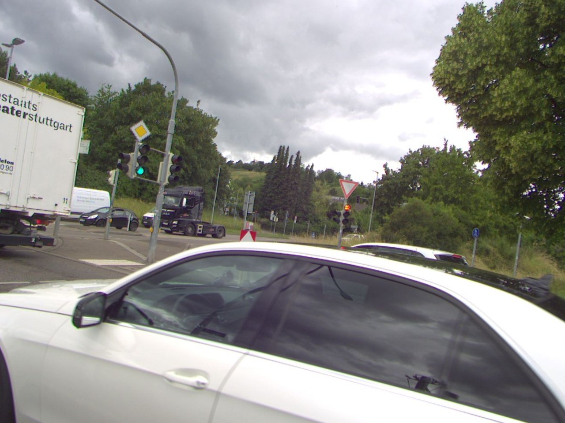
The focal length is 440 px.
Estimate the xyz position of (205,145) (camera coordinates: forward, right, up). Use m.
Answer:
(62.35, -10.98, 9.13)

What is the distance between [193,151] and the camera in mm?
59815

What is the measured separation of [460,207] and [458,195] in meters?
0.92

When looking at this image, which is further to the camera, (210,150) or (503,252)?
(210,150)

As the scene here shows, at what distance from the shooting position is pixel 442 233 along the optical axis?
86.3ft

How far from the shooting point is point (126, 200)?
5025 cm

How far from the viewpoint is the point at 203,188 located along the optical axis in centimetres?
6298

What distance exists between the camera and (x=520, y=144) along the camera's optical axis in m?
9.45

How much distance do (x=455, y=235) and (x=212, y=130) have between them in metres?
41.1

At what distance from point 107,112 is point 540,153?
206ft

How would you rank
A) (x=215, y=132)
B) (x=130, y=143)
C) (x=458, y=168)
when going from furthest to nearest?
(x=215, y=132)
(x=130, y=143)
(x=458, y=168)

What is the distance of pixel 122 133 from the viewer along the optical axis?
55242 millimetres

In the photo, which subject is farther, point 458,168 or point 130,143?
point 130,143

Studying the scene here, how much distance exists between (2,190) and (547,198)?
43.7ft

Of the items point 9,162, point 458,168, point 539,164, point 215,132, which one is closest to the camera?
point 9,162

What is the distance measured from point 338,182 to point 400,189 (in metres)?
27.9

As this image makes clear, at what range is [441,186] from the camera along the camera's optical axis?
109 feet

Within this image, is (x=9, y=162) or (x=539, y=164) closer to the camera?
(x=9, y=162)

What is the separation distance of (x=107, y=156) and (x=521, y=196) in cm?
5158

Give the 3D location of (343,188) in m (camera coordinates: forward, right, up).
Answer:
(17.98, 2.50, 0.89)

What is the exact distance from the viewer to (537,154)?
9508 mm

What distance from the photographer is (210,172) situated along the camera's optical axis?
62373 millimetres

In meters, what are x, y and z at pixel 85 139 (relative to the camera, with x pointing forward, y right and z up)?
(10.33, -4.70, 1.65)
